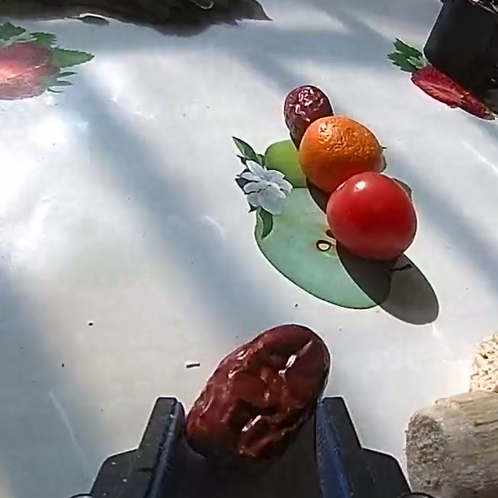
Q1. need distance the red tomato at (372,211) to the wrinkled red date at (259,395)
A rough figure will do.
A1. approx 8 cm

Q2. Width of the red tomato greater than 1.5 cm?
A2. yes

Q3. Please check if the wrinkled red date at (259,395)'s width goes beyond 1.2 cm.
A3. yes

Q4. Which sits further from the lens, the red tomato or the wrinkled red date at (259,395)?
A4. My answer is the red tomato.

